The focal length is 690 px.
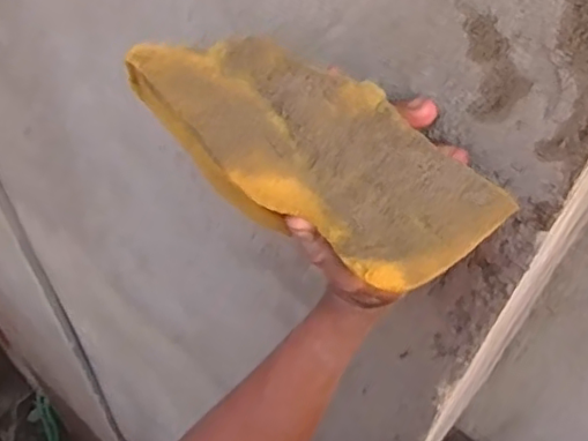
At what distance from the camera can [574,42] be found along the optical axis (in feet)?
0.874

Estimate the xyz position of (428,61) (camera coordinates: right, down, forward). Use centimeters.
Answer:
(6.6, -7.8, 33.2)

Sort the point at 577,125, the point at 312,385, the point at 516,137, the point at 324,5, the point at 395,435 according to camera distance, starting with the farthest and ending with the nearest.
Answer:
the point at 395,435 > the point at 312,385 > the point at 324,5 > the point at 516,137 > the point at 577,125

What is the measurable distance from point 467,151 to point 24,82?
609mm

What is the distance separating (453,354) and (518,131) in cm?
22.6

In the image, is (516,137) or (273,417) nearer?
(516,137)

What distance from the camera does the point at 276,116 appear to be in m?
0.314

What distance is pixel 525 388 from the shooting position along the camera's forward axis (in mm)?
1540

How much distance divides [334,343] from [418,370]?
0.563ft

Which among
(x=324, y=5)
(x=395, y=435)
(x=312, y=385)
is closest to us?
(x=324, y=5)

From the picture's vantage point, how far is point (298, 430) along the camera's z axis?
1.391 feet

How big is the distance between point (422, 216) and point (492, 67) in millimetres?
75

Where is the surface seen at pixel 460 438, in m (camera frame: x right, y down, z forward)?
(0.435, 0.564, 1.834)

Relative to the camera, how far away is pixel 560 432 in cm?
156.4

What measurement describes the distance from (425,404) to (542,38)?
37.9 cm

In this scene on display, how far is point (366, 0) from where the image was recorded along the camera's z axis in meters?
0.335

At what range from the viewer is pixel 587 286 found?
1.122m

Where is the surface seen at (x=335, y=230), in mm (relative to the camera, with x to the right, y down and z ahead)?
(19, 4, 316)

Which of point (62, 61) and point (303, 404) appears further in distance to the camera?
point (62, 61)

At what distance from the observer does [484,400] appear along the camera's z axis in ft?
5.492

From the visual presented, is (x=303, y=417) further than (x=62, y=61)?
No

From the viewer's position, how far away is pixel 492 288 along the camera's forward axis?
0.412m

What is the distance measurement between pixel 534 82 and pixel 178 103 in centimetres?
15.8
